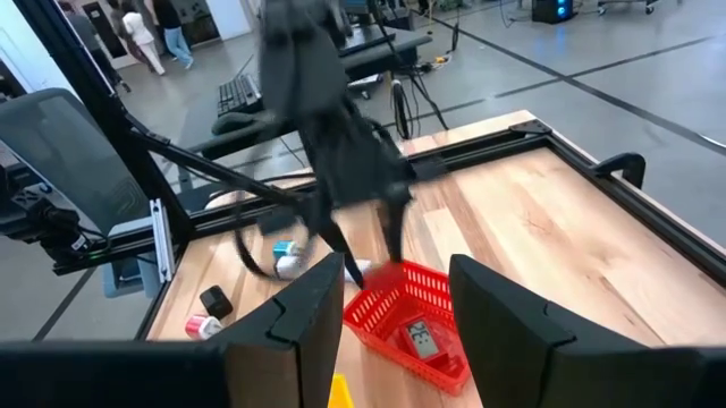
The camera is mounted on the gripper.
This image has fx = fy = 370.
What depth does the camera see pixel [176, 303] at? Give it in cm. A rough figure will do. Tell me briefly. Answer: Depth: 60 cm.
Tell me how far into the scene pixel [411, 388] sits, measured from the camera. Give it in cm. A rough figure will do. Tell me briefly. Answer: Maybe 39 cm.
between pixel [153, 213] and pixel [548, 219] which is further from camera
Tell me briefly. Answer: Probably pixel [153, 213].
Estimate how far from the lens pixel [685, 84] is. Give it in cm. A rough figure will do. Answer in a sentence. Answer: I'd say 249 cm.
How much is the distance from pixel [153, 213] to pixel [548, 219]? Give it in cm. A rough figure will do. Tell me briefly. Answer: Best guess: 68 cm.
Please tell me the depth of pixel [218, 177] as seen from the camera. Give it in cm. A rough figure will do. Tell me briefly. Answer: 68 cm, roughly.
